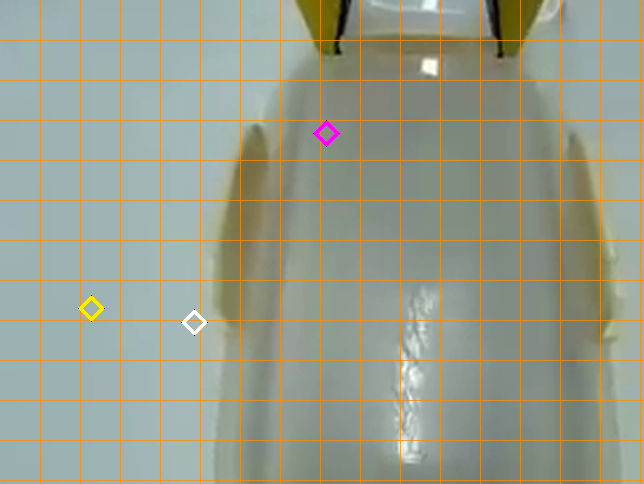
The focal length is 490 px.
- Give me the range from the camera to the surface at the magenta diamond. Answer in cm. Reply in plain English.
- It's about 17.5cm away.
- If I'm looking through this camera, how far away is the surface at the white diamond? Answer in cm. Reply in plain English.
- Maybe 16.1cm.
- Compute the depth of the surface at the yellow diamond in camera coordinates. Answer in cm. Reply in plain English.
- That's 17.1cm.
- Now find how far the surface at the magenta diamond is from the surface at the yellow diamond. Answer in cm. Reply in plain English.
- Approximately 10.7cm.
